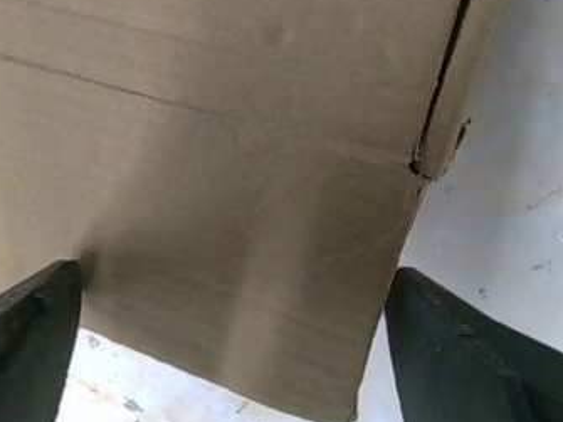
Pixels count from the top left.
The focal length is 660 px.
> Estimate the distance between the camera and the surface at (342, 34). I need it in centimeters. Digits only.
11.8
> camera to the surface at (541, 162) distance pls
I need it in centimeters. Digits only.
17.8
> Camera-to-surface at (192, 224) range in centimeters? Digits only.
13.7
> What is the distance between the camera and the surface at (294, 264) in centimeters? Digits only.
13.3
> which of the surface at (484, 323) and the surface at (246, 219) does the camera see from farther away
surface at (246, 219)
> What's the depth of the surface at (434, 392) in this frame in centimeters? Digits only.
11.5
